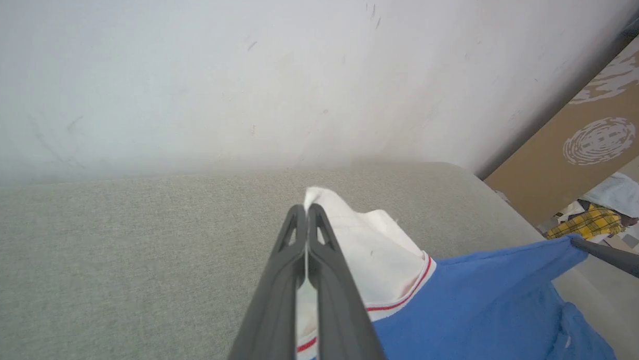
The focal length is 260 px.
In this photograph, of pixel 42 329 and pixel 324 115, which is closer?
pixel 42 329

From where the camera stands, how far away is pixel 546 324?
0.964ft

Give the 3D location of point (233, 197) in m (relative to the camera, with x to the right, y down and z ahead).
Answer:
(-0.097, 0.020, 0.283)

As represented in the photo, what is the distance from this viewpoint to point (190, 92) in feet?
1.107

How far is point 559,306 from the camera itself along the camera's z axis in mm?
322

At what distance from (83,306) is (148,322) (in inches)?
1.74

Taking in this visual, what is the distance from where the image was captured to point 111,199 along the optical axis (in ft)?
0.777

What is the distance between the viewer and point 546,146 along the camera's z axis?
810 mm

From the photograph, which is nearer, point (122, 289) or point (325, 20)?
point (122, 289)

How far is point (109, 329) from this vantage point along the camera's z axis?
0.159m

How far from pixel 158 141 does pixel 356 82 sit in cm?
33.6

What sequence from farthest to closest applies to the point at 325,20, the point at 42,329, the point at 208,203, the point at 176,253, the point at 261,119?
the point at 261,119, the point at 325,20, the point at 208,203, the point at 176,253, the point at 42,329

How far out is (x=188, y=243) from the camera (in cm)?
22.4

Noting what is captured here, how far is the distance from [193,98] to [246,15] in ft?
0.427

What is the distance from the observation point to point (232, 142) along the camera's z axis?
0.431 meters

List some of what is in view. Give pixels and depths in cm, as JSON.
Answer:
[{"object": "brown cardboard panel", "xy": [581, 151], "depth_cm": 73.5}, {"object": "pale wall", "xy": [218, 73], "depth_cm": 33.6}]

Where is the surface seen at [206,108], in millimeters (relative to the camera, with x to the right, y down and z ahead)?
(-165, -104, 366)

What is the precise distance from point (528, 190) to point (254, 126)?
3.167 feet
